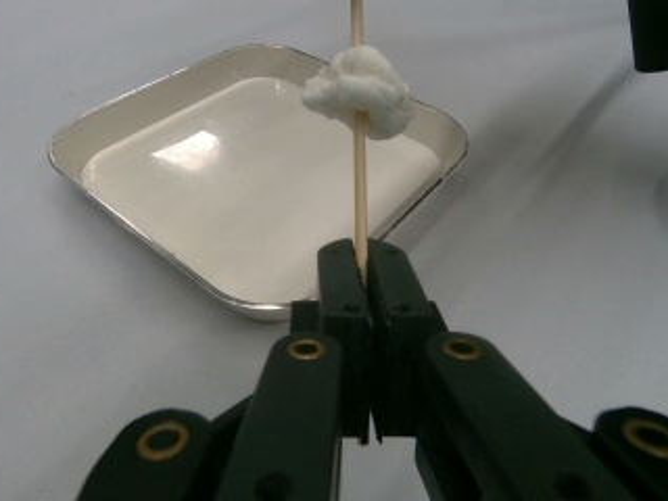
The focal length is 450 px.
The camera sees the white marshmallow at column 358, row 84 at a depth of 12.1 cm.
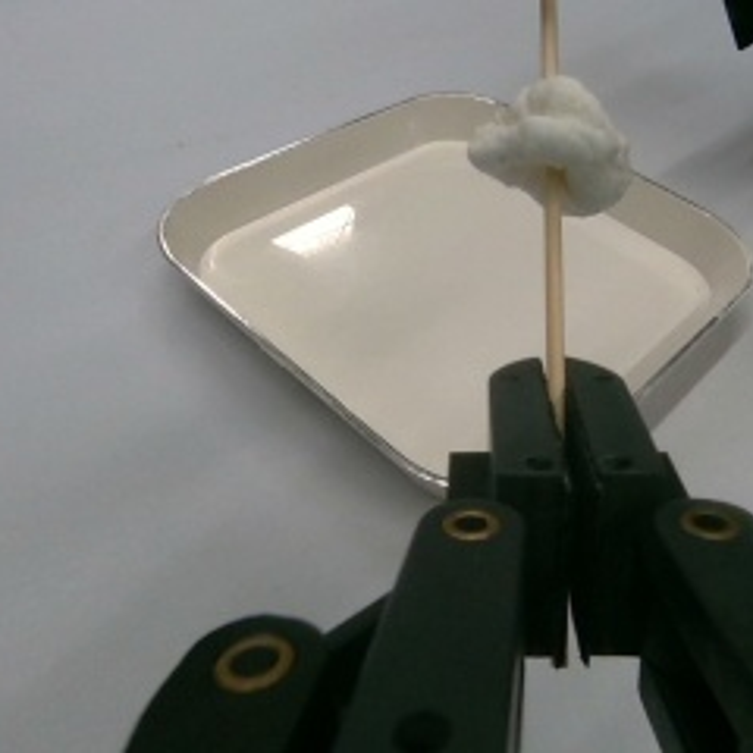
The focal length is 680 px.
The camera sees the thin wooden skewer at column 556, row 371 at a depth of 10.6 cm.
